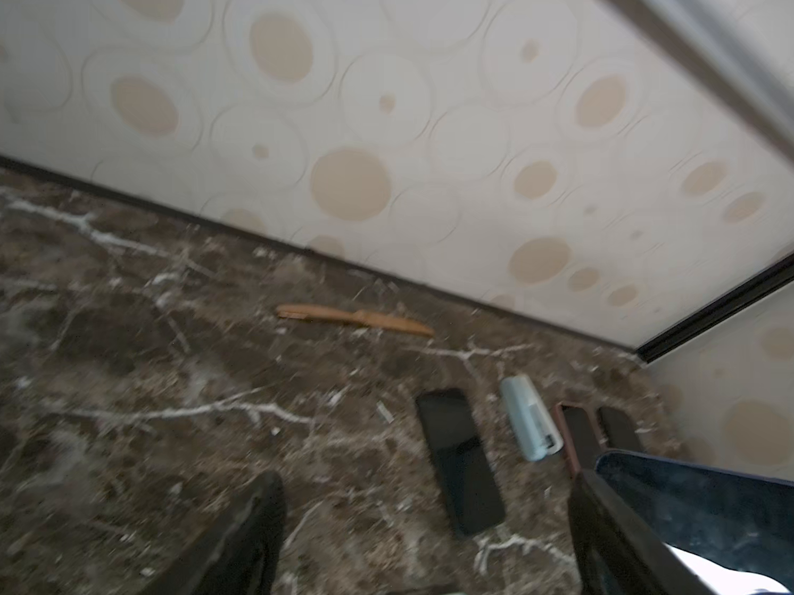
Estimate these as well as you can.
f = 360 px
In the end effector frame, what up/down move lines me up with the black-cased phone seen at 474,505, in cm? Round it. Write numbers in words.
twenty-nine centimetres down

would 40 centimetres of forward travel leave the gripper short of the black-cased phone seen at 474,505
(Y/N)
N

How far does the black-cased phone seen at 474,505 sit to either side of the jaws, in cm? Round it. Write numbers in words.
six centimetres right

